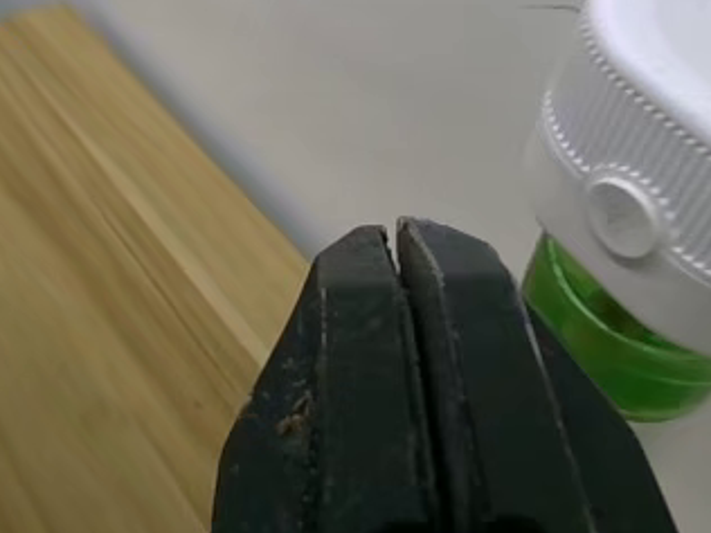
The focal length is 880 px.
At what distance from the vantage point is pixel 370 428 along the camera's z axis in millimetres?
65

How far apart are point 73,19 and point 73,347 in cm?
27.8

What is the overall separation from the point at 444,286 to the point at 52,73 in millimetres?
501

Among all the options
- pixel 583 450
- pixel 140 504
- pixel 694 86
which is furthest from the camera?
pixel 140 504

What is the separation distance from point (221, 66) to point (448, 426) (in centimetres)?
43.1

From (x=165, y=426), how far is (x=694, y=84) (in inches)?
11.19

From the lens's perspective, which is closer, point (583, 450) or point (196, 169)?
point (583, 450)

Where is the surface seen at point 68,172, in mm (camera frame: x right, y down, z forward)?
(-154, -50, 462)

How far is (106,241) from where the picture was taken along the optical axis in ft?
1.40

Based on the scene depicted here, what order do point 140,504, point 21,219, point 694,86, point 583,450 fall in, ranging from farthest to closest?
point 21,219, point 140,504, point 694,86, point 583,450

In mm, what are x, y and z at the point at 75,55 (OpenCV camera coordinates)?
(-177, -133, 538)

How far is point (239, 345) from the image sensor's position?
0.39 m

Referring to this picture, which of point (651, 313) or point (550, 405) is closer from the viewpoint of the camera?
point (550, 405)

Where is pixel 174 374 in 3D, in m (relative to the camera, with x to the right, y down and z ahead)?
(-0.077, 0.045, 0.379)

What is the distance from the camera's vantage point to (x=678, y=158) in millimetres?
122

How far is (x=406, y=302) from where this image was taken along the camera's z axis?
0.08 metres

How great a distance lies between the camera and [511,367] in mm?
71

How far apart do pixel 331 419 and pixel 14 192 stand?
420mm

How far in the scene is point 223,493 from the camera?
0.210 feet

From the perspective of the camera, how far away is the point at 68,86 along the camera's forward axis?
0.52 metres

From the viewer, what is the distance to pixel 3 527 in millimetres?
325

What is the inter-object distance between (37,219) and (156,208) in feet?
0.19

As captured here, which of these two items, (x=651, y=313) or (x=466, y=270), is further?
(x=651, y=313)
